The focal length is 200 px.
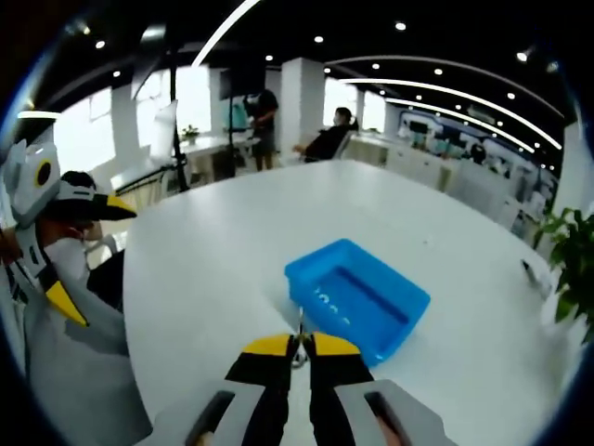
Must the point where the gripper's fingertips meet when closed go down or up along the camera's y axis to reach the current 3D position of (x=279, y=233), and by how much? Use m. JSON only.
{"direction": "up", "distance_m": 0.068}

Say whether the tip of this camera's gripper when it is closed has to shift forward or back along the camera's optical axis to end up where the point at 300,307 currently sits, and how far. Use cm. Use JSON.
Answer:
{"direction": "forward", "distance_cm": 13.3}

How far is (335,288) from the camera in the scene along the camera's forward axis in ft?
0.962

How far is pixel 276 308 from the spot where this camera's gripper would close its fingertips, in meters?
0.150

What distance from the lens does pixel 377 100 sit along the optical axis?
4409mm

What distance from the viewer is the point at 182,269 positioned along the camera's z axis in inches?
12.25

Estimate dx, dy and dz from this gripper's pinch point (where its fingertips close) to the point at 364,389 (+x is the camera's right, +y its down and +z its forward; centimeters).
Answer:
(1.7, -1.1, -7.7)

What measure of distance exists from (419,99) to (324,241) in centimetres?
611.2

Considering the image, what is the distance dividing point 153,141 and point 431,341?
3.561ft

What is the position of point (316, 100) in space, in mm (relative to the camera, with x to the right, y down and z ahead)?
(329, -2668, 3191)

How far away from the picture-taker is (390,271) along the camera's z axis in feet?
0.851

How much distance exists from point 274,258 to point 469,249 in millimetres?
517

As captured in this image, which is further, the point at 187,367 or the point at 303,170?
the point at 303,170

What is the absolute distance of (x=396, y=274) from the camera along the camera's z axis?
252 mm

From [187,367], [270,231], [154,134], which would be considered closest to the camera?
[187,367]

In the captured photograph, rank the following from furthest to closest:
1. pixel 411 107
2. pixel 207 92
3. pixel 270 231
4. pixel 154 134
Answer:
pixel 411 107
pixel 207 92
pixel 154 134
pixel 270 231

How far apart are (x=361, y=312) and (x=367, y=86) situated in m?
6.092

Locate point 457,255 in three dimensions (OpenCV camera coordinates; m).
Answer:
(0.391, 0.046, 0.373)

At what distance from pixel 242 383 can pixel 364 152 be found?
371.9cm

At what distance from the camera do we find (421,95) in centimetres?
350.3

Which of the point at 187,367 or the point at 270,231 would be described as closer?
the point at 187,367

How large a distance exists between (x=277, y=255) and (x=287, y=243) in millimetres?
38

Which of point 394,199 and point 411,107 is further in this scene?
point 411,107

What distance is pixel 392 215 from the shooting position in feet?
1.711

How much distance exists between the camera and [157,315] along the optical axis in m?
0.224

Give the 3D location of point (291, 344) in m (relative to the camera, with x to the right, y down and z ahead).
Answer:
(-0.004, 0.054, 0.088)

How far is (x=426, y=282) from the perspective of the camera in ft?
1.003
